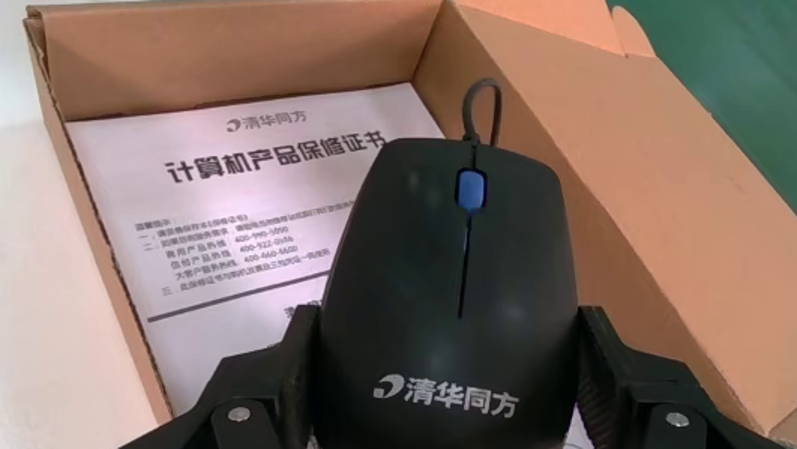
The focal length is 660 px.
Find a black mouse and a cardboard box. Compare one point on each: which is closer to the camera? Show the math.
Black mouse: pixel (443, 386), depth ~ 12.7 cm
Cardboard box: pixel (716, 281), depth ~ 27.4 cm
Depths: 12.7 < 27.4
Closer: black mouse
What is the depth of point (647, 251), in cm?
25.4
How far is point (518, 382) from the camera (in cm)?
13.1
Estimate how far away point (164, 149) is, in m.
0.257
